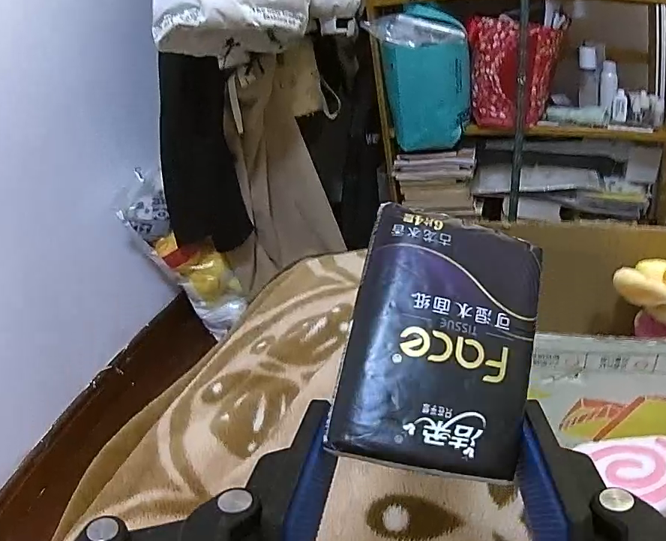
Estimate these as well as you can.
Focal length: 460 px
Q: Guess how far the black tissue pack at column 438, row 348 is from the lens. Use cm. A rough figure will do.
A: 10
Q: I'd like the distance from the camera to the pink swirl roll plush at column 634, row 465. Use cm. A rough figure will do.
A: 20
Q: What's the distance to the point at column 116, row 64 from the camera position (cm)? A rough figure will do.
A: 100
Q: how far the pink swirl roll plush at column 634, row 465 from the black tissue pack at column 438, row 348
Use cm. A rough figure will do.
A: 19
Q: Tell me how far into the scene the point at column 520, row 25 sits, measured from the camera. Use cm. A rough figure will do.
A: 79
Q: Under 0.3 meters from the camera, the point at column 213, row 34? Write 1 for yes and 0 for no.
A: 0
